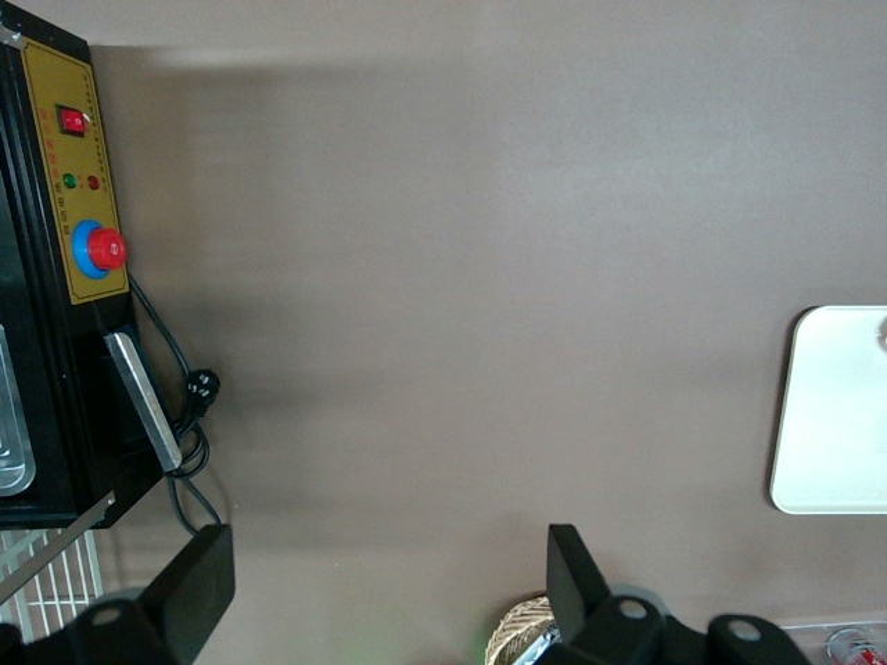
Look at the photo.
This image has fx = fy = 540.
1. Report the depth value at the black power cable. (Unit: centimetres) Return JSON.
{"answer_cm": 59.2}
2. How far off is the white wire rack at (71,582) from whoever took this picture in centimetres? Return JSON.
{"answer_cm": 67.3}
